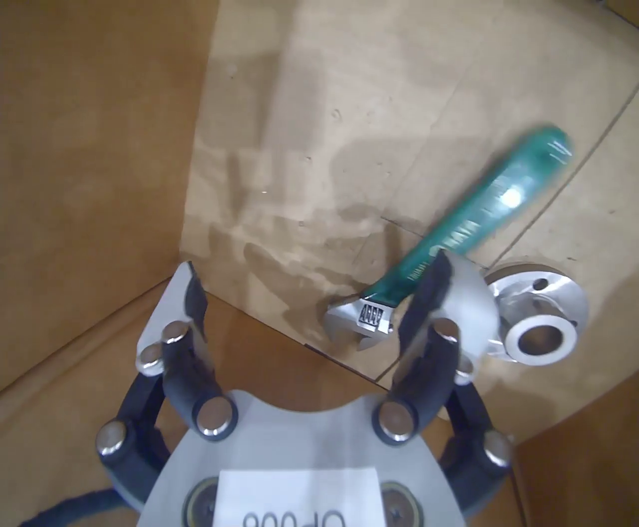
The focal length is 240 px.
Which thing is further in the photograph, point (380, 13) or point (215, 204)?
point (215, 204)

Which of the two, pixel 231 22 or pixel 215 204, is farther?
pixel 215 204

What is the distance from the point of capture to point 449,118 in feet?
0.316

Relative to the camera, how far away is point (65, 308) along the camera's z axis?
0.109m

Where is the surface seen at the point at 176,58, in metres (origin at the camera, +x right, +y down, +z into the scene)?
(-0.059, -0.087, 0.099)

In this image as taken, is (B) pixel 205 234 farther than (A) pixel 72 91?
Yes

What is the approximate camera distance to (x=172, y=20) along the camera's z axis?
0.088 metres

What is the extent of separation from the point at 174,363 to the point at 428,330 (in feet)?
0.264

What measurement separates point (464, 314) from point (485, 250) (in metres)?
0.054

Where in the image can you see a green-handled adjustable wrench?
(474,225)

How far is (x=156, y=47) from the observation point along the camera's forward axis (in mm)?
89

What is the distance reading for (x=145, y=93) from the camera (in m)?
0.095

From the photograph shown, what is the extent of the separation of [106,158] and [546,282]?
20.3 centimetres

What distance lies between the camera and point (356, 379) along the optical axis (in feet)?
0.558

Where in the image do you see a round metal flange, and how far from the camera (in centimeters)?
(541,319), 9.9 centimeters

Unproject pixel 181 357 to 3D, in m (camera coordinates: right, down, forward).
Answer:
(-0.041, 0.032, 0.074)

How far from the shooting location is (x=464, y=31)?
0.271ft

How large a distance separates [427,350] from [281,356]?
117 mm

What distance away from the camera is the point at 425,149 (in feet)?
0.341
